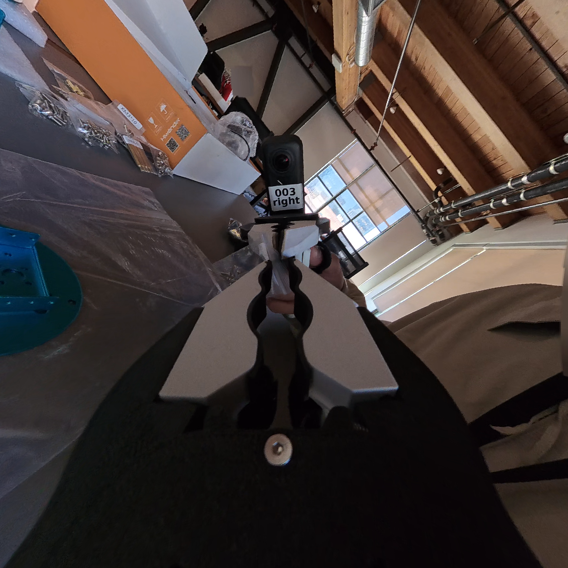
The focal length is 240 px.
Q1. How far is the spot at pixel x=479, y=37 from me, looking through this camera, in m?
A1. The depth is 2.522 m.

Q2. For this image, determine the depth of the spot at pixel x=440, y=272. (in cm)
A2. Maybe 431.4 cm.

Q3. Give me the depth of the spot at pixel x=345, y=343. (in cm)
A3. 8.0 cm from the camera.

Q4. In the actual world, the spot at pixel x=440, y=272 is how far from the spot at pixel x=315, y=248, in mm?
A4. Straight line: 4955 mm.

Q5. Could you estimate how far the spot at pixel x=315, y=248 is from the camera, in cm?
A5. Somewhere near 22.9 cm.

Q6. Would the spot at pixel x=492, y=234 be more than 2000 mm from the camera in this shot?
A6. yes

